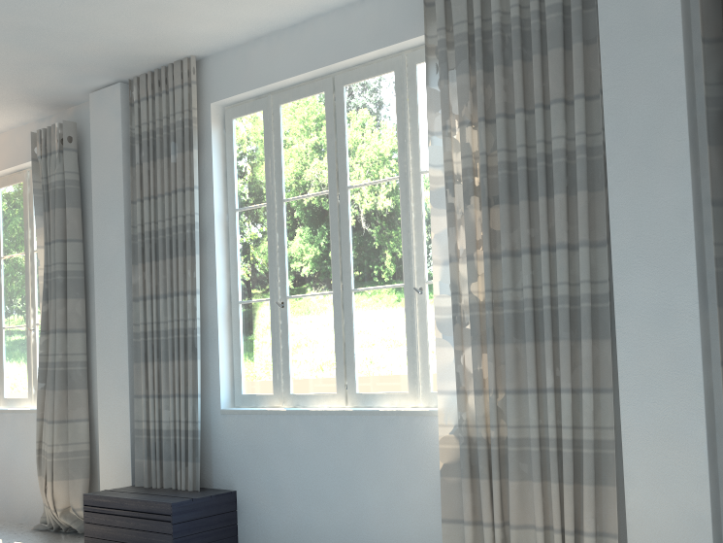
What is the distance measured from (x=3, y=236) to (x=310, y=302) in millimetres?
3678

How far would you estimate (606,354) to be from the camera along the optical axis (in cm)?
383

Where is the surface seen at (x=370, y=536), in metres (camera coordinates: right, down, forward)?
(0.05, 1.47, 4.72)

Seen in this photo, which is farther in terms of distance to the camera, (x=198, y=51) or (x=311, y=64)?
(x=198, y=51)

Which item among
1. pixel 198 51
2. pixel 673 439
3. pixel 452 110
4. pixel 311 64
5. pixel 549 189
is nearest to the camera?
pixel 673 439

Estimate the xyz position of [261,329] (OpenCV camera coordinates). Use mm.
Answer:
(-634, 373, 5517)

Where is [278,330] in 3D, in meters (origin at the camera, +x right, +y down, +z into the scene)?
(-0.52, 0.37, 5.40)

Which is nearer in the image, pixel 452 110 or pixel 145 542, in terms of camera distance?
pixel 452 110

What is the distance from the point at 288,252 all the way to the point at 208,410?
1194 mm

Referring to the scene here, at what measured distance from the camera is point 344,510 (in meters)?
4.86

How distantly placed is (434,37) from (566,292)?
1.59m

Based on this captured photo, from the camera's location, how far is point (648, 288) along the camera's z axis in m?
3.65

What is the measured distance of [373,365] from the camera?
491cm

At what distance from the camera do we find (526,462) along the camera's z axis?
4.05 meters

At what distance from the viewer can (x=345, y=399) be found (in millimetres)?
5029

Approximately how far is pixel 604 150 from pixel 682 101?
1.33 ft

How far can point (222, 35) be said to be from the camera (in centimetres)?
545

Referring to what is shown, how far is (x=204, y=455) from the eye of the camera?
5.66 meters

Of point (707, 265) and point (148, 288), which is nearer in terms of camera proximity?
point (707, 265)

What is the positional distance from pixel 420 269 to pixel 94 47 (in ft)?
8.49

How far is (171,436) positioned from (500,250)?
2.70 metres

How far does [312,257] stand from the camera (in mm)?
5261

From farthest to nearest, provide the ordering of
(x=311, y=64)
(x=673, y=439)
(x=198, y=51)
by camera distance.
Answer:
(x=198, y=51) → (x=311, y=64) → (x=673, y=439)
